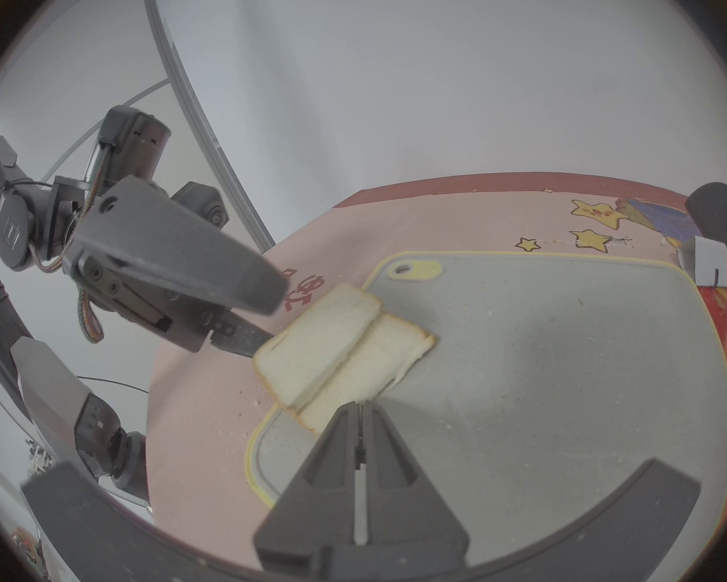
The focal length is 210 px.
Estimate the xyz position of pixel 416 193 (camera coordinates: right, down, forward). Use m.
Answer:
(0.095, -0.176, 0.358)

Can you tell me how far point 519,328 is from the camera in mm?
90

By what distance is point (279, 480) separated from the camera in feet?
0.234

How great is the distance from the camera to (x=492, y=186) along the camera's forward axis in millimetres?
268

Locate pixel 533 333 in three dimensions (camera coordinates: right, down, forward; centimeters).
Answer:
(8.3, 2.0, 8.5)

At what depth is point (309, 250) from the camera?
31.3 centimetres

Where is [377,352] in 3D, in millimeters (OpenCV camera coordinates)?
(7, 30, 102)

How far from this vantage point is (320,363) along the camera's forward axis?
0.102 m

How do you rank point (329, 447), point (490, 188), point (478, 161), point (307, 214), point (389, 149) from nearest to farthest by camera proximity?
point (329, 447), point (490, 188), point (478, 161), point (389, 149), point (307, 214)

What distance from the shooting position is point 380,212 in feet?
1.113

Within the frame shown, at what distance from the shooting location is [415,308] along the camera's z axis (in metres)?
0.130

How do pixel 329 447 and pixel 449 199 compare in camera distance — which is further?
pixel 449 199

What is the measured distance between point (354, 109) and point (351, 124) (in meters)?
0.035

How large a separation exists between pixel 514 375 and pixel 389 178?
47.8 cm

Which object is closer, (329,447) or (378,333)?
(329,447)

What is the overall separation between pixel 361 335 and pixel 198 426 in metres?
0.141

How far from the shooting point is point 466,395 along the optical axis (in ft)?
0.253

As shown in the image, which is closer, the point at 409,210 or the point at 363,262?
the point at 363,262

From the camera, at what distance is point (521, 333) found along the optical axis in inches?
3.48

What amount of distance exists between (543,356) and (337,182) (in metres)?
0.601

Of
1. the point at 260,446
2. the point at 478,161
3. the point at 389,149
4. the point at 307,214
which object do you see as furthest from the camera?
the point at 307,214

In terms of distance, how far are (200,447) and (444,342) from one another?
0.168 m

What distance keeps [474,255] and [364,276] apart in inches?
3.71
